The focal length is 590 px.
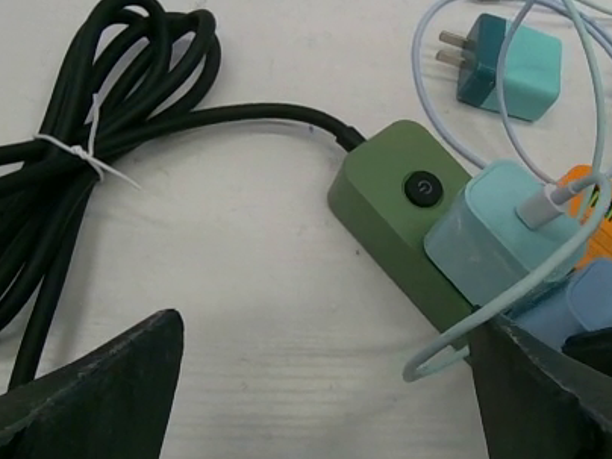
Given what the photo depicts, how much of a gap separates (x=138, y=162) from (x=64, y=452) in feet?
0.58

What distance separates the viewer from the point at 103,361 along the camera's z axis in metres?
0.11

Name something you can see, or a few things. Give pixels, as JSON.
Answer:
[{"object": "bundled black rubber cord", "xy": [32, 203]}]

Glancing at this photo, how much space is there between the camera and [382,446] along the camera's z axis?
0.22 meters

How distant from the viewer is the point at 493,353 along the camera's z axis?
126 mm

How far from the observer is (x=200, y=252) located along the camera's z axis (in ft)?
0.79

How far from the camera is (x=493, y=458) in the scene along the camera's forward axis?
0.13 m

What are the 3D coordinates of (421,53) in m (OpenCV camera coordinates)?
(0.060, -0.090, 0.298)

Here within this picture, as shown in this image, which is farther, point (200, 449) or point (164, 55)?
point (164, 55)

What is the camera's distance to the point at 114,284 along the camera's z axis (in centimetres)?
23.3

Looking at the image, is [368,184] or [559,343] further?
[368,184]

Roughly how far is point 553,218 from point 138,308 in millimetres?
153

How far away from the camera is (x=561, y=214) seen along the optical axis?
0.18m

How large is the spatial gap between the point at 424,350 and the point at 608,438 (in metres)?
0.15

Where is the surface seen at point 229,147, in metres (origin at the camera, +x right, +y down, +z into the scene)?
(-0.033, -0.036, 0.262)

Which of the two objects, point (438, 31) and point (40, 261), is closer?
point (40, 261)

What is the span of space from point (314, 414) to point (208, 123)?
0.417 ft

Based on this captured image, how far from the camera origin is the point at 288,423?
22.0 centimetres
